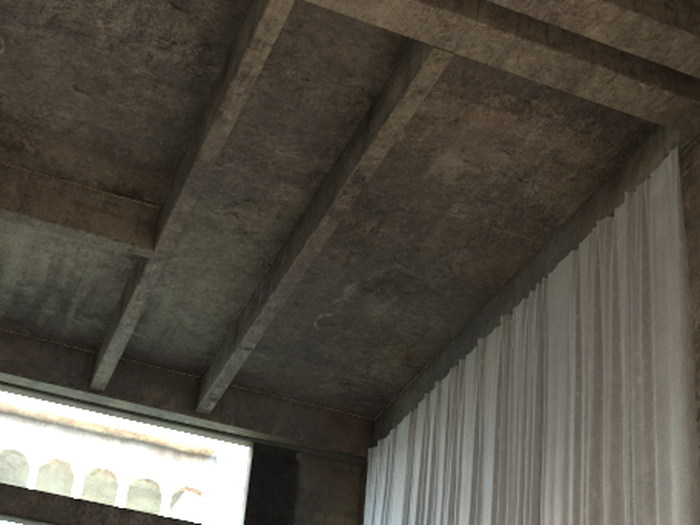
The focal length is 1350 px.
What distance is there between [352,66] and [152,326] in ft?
19.1

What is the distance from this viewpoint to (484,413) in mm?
14934

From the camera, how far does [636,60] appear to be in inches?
471

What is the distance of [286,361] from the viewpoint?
1793 cm

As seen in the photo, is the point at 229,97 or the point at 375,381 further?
the point at 375,381

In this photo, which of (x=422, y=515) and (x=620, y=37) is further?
(x=422, y=515)

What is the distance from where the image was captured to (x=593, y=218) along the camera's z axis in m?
14.0

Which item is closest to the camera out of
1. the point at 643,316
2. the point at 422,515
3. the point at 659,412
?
the point at 659,412

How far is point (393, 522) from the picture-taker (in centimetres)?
1682

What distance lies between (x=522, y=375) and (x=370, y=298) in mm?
2817

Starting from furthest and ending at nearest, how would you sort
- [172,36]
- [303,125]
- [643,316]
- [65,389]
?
[65,389] → [303,125] → [172,36] → [643,316]

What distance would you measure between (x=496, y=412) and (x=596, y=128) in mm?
3262

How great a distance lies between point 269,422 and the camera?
18587 millimetres

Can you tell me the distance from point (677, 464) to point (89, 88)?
6.70 metres

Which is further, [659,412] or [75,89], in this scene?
[75,89]

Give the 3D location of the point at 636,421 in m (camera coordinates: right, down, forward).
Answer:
(2.48, 1.36, 11.52)

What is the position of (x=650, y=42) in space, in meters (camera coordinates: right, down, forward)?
(2.48, -1.79, 11.46)

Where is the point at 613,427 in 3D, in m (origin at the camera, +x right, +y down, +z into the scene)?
(2.36, 1.46, 11.92)

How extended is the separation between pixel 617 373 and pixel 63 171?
631 centimetres

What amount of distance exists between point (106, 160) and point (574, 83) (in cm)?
516

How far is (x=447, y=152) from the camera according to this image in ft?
45.5

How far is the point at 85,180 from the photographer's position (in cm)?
1485

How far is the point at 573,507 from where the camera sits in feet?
40.1
